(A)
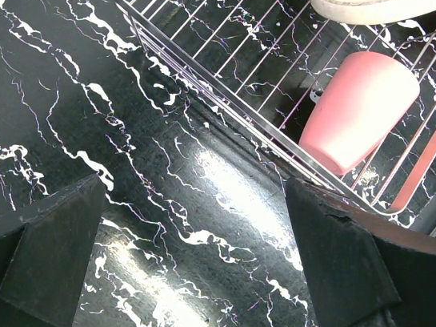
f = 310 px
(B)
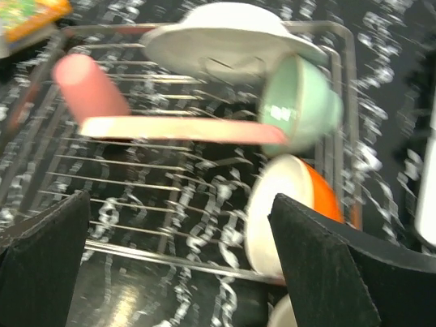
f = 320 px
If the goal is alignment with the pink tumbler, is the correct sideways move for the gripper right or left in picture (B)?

left

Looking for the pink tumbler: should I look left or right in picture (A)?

right

